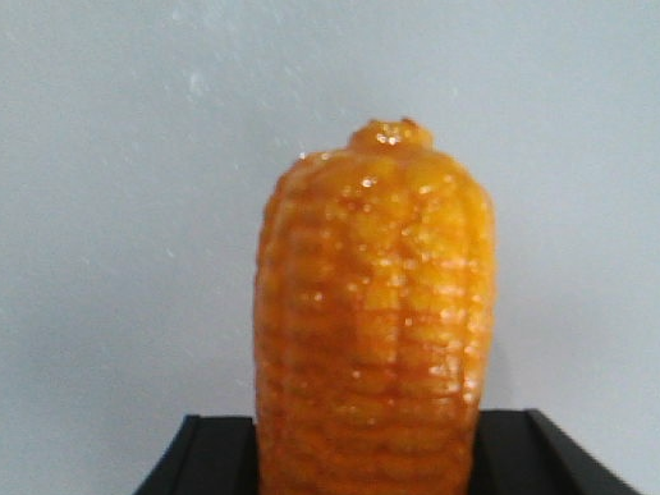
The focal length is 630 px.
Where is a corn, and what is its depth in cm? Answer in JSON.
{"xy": [376, 370], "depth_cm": 9.2}
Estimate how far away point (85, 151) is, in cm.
16.7
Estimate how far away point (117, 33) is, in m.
0.167
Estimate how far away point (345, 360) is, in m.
0.093
